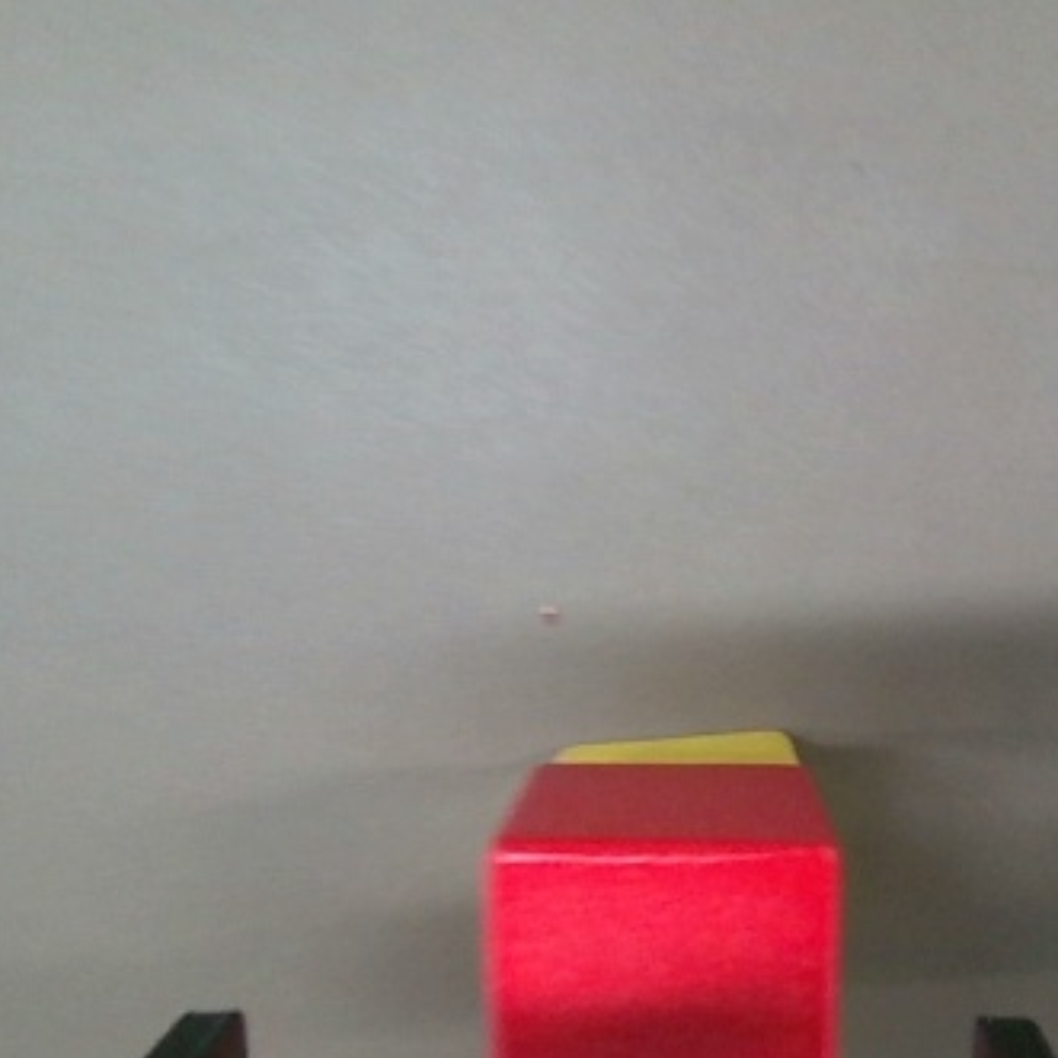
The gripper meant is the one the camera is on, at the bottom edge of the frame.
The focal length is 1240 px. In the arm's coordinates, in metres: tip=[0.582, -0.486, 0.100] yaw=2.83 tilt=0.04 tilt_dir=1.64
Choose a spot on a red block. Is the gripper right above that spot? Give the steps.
Red block: pixel (660, 992)
Spot straight below the gripper: (618, 987)
Offset right in the image ≈ 0.007 m
Offset up in the image ≈ -0.001 m
Image right, in the arm's axes = (cos(yaw), sin(yaw)) = (cos(2.83), sin(2.83)) = (-0.952, 0.307)
Image up, in the arm's axes = (-sin(yaw), cos(yaw)) = (-0.307, -0.952)
Move = offset right × image right + offset up × image up = 0.007 × (-0.952, 0.307) + (-0.001) × (-0.307, -0.952) = (-0.006, 0.003) m
Goal = tip + move = (0.582, -0.486) + (-0.006, 0.003) = (0.576, -0.483) m
Length of the move = √((-0.006)² + 0.003²) = 0.007 m
Lined up (within 0.02 m)? 0.007 < 0.02, so yes
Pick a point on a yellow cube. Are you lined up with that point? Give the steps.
Yellow cube: pixel (672, 749)
Spot straight below the gripper: (618, 987)
Offset right in the image ≈ 0.009 m
Offset up in the image ≈ 0.012 m
Image right, in the arm's axes = (cos(yaw), sin(yaw)) = (cos(2.83), sin(2.83)) = (-0.952, 0.307)
Image up, in the arm's axes = (-sin(yaw), cos(yaw)) = (-0.307, -0.952)
Move = offset right × image right + offset up × image up = 0.009 × (-0.952, 0.307) + 0.012 × (-0.307, -0.952) = (-0.012, -0.009) m
Goal = tip + move = (0.582, -0.486) + (-0.012, -0.009) = (0.570, -0.495) m
Length of the move = √((-0.012)² + (-0.009)²) = 0.015 m
Lined up (within 0.02 m)? 0.015 < 0.02, so yes
